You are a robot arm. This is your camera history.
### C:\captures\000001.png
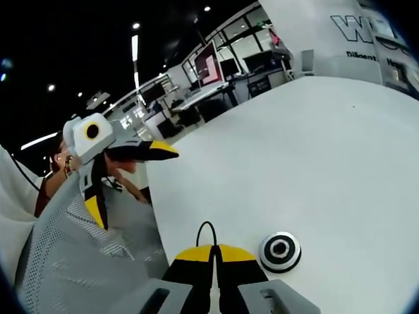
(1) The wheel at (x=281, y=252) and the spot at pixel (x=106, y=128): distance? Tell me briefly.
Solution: Best guess: 29.1 centimetres.
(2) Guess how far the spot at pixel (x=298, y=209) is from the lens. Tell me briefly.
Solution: Roughly 15.3 centimetres from the viewpoint.
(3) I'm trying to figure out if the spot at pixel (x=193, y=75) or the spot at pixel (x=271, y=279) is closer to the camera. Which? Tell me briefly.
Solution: Should be the spot at pixel (x=271, y=279).
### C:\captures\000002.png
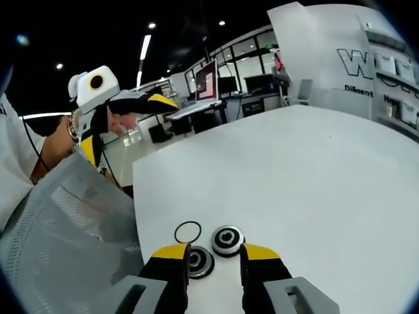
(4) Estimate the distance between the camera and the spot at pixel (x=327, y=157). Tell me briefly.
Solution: Roughly 28.5 centimetres.
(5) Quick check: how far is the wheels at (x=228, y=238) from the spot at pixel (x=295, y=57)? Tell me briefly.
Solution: Close to 253.3 centimetres.
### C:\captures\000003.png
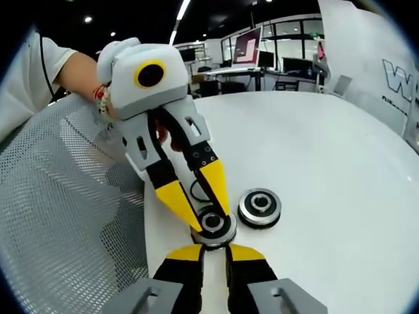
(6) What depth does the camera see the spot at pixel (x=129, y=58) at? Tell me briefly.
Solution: Maybe 9.0 centimetres.
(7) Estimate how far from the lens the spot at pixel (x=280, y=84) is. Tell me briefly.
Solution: Maybe 174.5 centimetres.
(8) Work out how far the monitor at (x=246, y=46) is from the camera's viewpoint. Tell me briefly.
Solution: Depth: 62.5 centimetres.
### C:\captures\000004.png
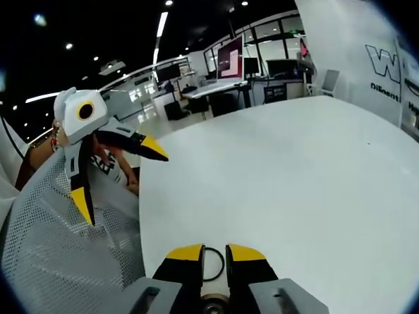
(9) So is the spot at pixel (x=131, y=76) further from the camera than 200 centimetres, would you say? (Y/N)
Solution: Y
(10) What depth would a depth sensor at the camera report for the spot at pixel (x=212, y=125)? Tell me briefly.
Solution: About 51.5 centimetres.
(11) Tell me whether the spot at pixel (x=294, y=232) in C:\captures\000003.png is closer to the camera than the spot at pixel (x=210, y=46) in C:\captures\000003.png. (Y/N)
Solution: Y
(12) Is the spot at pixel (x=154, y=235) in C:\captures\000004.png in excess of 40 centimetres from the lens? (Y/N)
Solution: N
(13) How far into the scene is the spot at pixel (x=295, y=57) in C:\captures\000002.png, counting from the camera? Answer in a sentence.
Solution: That's 161.6 centimetres.
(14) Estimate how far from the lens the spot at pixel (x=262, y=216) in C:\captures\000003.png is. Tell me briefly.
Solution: 11.9 centimetres.
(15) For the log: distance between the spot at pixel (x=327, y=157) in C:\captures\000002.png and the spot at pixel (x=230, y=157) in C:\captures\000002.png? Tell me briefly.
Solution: Close to 26.0 centimetres.
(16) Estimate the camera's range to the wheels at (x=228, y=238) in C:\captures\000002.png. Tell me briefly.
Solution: Maybe 15.8 centimetres.
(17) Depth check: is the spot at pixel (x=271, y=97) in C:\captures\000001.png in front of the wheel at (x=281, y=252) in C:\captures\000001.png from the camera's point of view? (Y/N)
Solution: N
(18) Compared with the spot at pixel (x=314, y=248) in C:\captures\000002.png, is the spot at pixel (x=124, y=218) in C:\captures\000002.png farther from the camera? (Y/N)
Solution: Y
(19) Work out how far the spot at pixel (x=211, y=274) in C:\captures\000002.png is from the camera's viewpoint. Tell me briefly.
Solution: Roughly 13.4 centimetres.
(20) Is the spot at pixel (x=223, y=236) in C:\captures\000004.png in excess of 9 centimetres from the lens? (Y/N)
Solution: Y
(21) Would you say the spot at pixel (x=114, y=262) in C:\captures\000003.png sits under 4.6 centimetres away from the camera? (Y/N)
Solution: N
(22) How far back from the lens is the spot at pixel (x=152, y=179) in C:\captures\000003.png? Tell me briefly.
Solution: Approximately 11.6 centimetres.
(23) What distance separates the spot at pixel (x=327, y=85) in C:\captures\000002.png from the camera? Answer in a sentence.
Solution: I'd estimate 134.7 centimetres.
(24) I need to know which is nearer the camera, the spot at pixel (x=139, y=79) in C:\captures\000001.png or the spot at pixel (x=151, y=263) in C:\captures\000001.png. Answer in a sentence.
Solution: The closer one is the spot at pixel (x=151, y=263) in C:\captures\000001.png.
